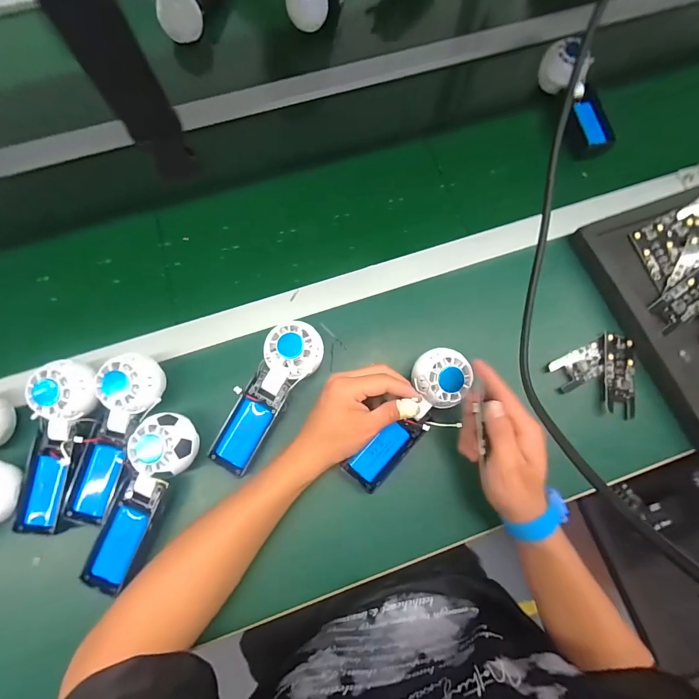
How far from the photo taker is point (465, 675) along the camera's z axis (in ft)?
0.98

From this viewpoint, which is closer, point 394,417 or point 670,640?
point 394,417

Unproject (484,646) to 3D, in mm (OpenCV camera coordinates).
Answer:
(129, 285, 337)

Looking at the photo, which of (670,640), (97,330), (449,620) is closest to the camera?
(449,620)

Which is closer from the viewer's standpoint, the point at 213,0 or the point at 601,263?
the point at 601,263

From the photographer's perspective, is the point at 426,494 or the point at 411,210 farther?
the point at 411,210

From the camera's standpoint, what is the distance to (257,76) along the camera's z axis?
0.67 m

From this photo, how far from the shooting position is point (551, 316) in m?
0.44

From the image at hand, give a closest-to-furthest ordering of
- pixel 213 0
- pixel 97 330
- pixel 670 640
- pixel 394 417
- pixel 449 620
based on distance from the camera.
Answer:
pixel 394 417
pixel 449 620
pixel 97 330
pixel 670 640
pixel 213 0

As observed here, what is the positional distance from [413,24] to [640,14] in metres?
0.44

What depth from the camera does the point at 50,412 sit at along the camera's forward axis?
1.157ft

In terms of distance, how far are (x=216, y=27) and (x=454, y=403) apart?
73.7 cm

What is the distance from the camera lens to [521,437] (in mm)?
318

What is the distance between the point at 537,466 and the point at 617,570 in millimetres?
424

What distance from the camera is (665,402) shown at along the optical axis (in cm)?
41.4

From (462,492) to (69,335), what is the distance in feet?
1.72

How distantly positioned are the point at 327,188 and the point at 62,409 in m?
0.41

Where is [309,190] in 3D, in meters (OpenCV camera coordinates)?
(-0.055, -0.221, 0.488)

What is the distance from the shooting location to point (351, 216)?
48.9 cm

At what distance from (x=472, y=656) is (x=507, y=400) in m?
0.24

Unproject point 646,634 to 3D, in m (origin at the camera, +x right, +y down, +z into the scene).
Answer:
(0.443, 0.424, 0.524)

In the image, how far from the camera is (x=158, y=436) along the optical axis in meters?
0.34

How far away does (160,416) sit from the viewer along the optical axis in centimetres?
35.6
